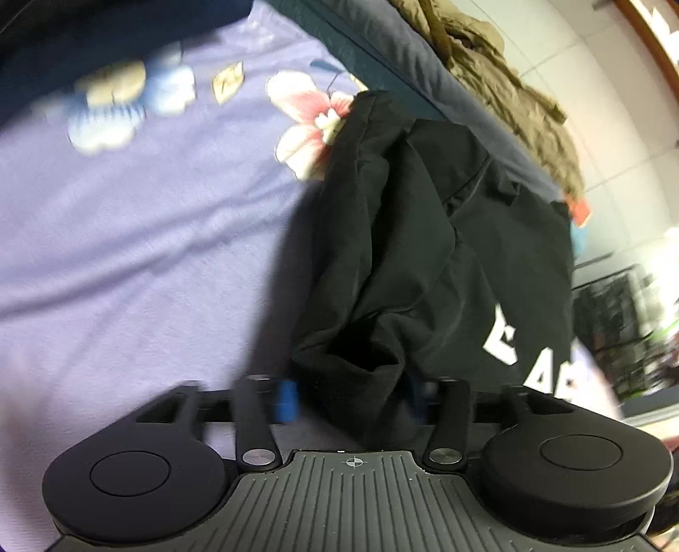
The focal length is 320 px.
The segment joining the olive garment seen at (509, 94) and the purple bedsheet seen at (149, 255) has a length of 84.1 cm.
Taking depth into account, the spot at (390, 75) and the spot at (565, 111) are 86.1 cm apart.
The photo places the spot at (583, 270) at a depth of 128.0 cm.
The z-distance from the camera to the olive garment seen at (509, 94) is 61.2 cm.
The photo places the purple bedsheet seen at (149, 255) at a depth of 11.9 cm.
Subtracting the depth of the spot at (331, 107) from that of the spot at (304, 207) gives -6.1 cm.
